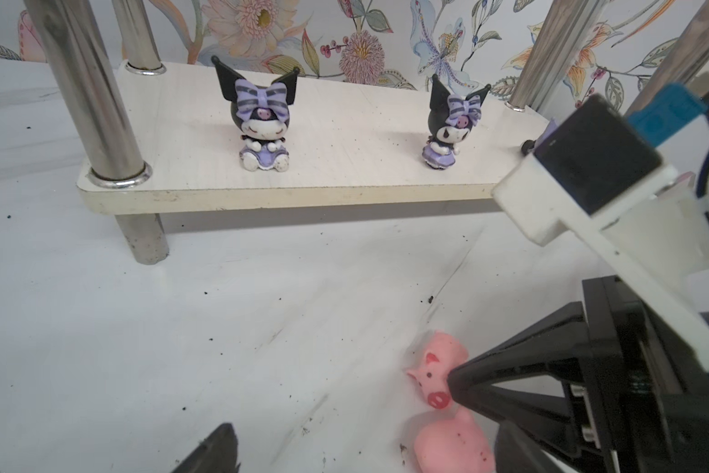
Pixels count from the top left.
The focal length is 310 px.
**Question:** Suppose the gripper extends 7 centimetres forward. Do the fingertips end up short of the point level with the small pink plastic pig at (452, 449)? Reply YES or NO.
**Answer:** NO

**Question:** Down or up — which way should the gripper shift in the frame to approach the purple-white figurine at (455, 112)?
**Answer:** up

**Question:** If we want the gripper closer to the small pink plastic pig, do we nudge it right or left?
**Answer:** right

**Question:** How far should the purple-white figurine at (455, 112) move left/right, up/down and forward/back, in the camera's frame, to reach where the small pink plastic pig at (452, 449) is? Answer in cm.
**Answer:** 2.2 to the left, then 20.0 down, then 7.0 back

